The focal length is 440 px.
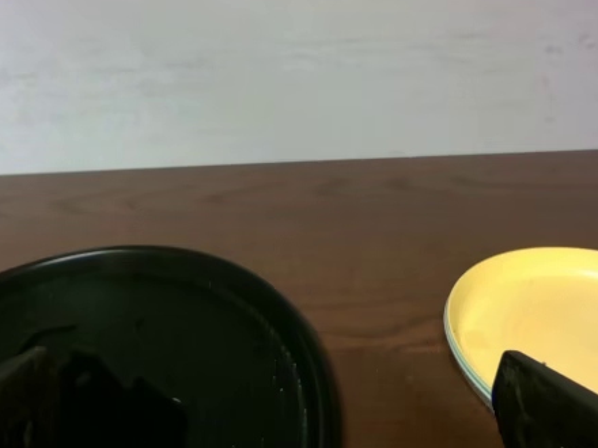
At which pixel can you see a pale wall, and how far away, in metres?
[275, 67], 0.554 metres

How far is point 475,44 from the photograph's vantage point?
0.553m

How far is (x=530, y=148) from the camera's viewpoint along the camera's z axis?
624 mm

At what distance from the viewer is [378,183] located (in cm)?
54.8

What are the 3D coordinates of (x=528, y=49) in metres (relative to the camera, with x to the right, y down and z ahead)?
(0.280, -0.214, 0.558)

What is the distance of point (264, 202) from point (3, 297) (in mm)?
278

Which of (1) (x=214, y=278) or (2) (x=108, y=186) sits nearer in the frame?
(1) (x=214, y=278)

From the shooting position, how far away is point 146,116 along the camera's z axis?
0.575 m

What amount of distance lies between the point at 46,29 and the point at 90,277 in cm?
33.0

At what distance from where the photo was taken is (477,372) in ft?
0.904

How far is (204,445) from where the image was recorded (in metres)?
0.253

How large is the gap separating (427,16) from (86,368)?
51.9 cm

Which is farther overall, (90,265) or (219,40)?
(219,40)

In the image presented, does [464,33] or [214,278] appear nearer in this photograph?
[214,278]

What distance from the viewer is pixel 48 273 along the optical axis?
1.268 feet

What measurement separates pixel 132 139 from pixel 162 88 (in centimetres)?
8.5

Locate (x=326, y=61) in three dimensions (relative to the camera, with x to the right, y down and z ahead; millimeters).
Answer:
(34, -203, 554)

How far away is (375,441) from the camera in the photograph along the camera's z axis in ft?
0.831
